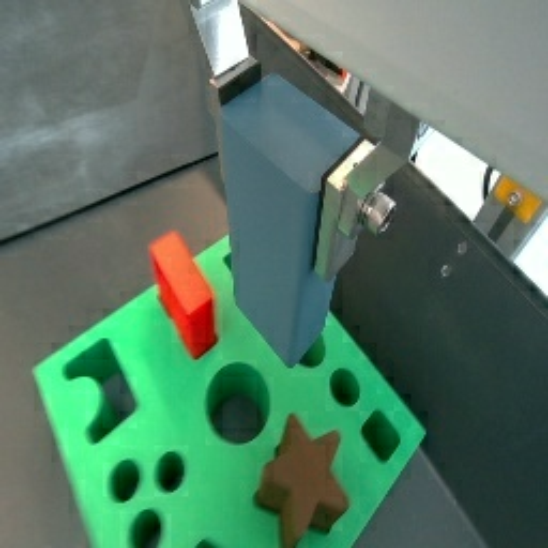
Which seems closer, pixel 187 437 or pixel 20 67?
pixel 187 437

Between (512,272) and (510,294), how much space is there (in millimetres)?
12

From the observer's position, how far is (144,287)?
14.72 inches

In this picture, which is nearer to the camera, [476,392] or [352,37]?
[352,37]

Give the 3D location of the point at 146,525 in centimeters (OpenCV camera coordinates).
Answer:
(-8.8, 13.7, 23.9)

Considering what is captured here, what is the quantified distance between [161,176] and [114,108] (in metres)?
0.085

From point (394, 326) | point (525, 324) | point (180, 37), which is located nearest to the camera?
point (525, 324)

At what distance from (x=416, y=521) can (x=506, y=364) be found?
0.413ft

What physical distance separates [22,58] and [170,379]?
13.54 inches

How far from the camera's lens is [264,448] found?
10.04 inches

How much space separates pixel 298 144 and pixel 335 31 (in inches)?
1.77

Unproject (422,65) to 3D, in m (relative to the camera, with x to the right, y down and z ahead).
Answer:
(0.032, -0.032, 0.068)

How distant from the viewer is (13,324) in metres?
0.337

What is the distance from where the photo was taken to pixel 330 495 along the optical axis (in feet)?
0.648

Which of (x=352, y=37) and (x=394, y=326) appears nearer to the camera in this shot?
(x=352, y=37)

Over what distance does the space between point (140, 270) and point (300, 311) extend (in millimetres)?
278

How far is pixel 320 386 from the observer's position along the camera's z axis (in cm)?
28.4

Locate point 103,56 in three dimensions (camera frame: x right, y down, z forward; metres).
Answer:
(-0.209, -0.208, 0.422)

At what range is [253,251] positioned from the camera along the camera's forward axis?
160 mm

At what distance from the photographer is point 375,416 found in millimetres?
283

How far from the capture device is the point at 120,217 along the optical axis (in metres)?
0.420

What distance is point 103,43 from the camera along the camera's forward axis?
1.385 ft

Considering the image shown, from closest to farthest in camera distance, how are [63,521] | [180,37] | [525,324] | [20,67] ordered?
[525,324]
[63,521]
[20,67]
[180,37]
